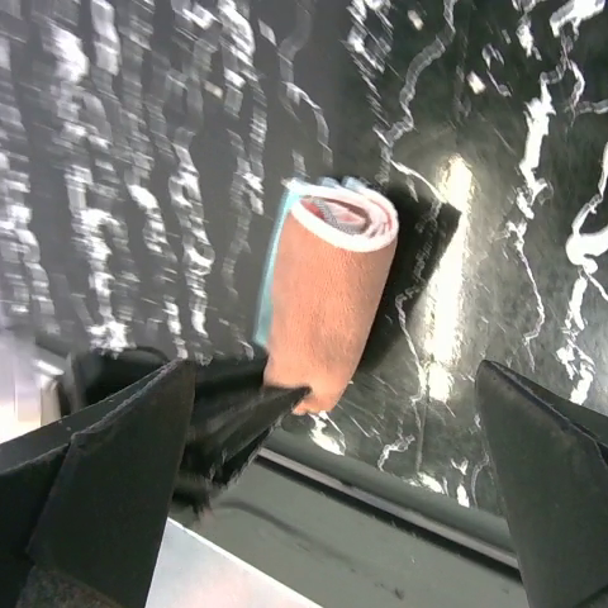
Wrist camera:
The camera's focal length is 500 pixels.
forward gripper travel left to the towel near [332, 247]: 0.11 meters
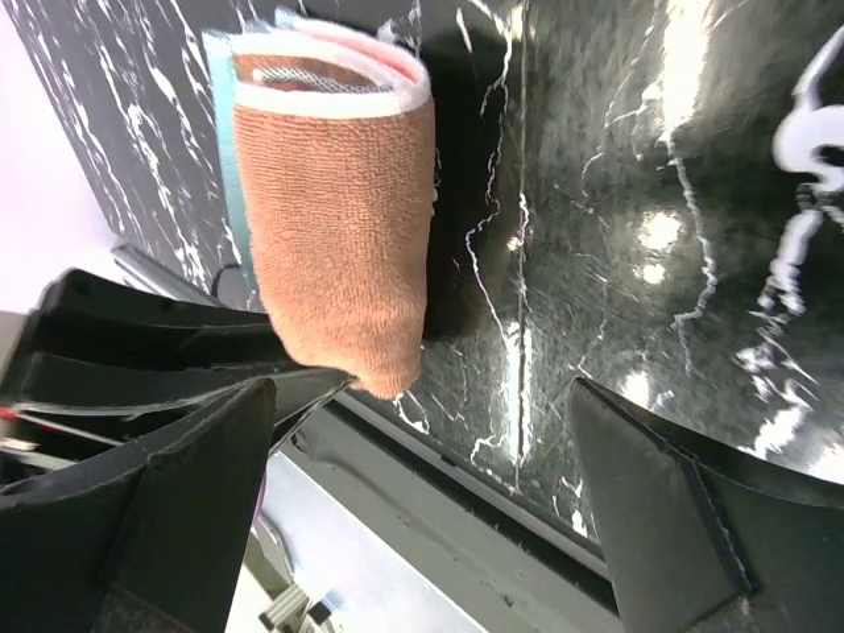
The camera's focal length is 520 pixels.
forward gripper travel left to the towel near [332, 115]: 0.05 meters
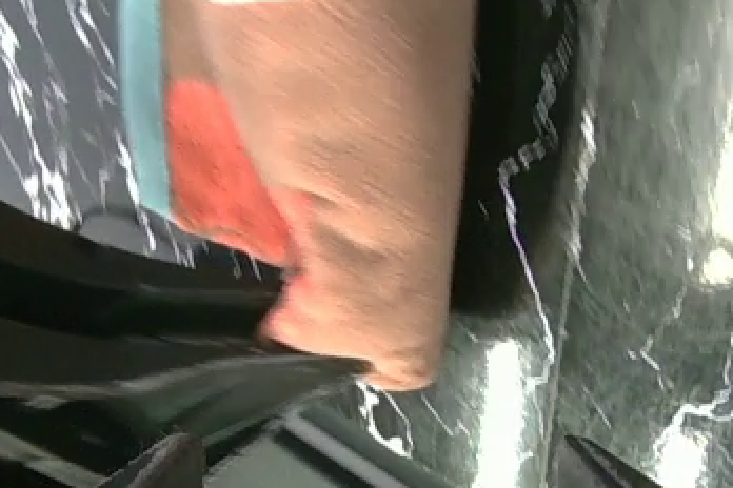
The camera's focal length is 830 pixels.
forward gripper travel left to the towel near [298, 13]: 0.08 meters
